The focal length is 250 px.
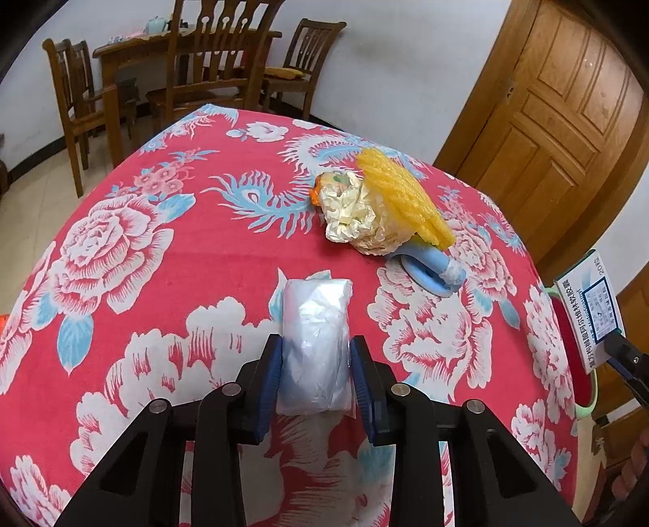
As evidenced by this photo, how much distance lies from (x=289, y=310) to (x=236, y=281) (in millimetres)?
45

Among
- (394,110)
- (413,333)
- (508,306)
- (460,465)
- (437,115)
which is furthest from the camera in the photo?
(394,110)

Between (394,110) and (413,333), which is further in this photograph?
(394,110)

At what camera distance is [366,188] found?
159mm

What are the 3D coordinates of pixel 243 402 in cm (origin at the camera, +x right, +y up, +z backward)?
(-2.5, -4.1, -7.3)

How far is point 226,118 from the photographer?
295 mm

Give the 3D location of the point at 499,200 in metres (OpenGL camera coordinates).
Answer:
(1.114, 0.479, -1.206)

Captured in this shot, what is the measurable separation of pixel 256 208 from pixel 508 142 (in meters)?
1.591

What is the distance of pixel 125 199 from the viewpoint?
16.2 centimetres

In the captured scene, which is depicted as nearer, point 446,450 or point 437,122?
point 446,450

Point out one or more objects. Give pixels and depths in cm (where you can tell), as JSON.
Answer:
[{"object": "crumpled wrapper", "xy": [357, 215], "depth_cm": 16.2}, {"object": "clear plastic packet", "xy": [316, 324]}, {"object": "red flowered tablecloth", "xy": [162, 264], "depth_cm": 14.0}, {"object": "yellow foam net", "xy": [402, 199]}, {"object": "light blue tube", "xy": [434, 272], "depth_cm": 18.6}]

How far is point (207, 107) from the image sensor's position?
31.3 cm

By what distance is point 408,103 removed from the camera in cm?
112.6

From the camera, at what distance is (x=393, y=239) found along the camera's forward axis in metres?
0.164

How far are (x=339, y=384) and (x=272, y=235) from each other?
11.4 cm

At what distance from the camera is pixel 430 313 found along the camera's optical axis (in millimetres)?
173

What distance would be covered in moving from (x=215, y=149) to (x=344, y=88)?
5.213 feet

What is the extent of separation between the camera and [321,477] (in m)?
0.094
